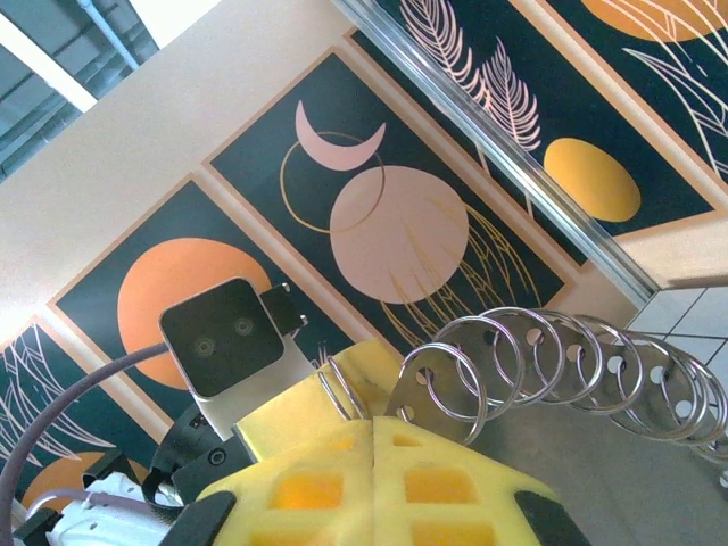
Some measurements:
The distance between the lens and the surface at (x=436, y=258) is 0.82 m.
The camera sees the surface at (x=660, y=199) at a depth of 0.65 m.
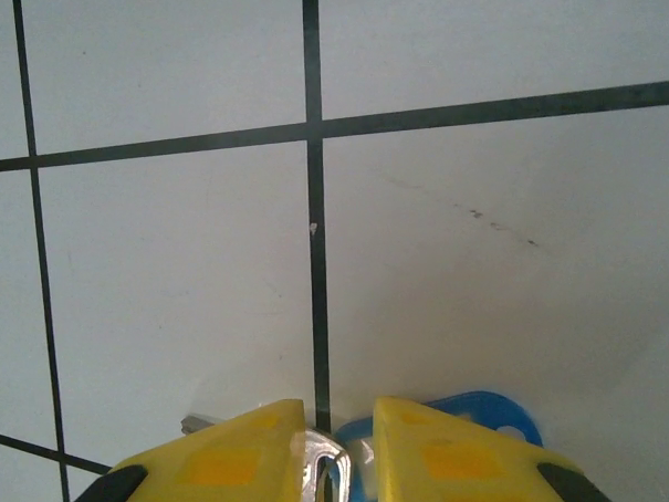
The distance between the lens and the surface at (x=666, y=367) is 0.08 m.
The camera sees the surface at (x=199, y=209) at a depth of 0.11 m.
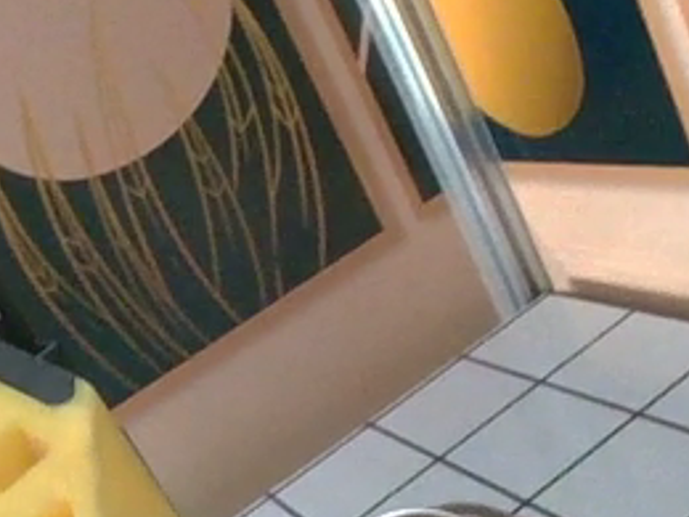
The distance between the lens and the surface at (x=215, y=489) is 0.86 m.
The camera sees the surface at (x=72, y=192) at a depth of 0.79 m.
